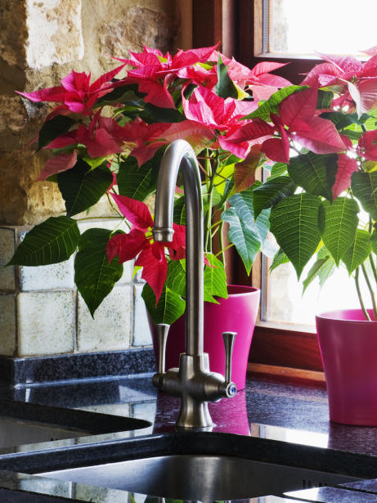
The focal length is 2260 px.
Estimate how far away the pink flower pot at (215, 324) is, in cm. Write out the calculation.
Edges: (255, 287), (237, 390)
Actual size ≈ 13.2 cm
Size in pixels = sqrt((255 - 237)^2 + (390 - 287)^2) = 105 px
Depth = focal length * actual size / size in pixels = 2260 * 13.2 / 105 = 284.1 cm
